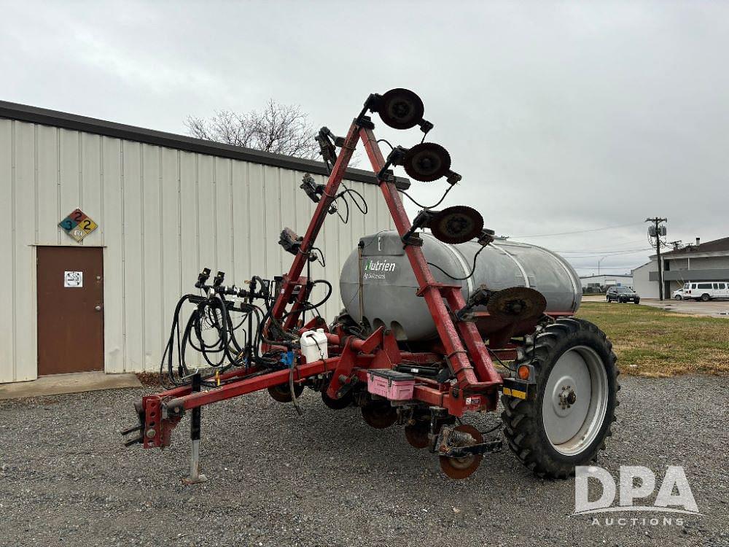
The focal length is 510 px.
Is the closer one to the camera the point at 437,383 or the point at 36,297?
the point at 437,383

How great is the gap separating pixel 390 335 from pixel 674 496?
2339mm

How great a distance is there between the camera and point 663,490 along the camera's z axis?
3699mm

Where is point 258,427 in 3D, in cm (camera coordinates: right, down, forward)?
(-108, 157, 520)

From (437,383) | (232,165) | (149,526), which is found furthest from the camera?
(232,165)

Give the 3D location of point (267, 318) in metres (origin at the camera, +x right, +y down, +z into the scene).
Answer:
(-1.00, 0.46, 5.28)

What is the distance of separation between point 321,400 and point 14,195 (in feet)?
16.6

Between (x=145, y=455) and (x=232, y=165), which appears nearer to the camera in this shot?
(x=145, y=455)

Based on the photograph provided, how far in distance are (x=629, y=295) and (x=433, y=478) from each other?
40002 millimetres

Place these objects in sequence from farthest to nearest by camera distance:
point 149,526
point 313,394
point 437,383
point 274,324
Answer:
1. point 313,394
2. point 274,324
3. point 437,383
4. point 149,526

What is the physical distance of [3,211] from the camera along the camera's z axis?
6.93m

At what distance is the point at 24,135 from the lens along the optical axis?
7055 millimetres

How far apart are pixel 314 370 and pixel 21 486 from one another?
2.26m

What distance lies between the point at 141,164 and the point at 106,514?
5907 millimetres

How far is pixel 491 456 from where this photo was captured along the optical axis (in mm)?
4340

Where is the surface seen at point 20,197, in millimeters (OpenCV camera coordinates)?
(-4722, -1047, 7039)

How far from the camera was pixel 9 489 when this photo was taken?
12.1 ft

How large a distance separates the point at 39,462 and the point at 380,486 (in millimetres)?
2825

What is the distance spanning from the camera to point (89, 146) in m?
7.51

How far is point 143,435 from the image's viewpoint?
11.3 ft

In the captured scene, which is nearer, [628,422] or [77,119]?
[628,422]

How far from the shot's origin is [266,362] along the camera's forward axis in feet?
14.9

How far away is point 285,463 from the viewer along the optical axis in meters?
4.21
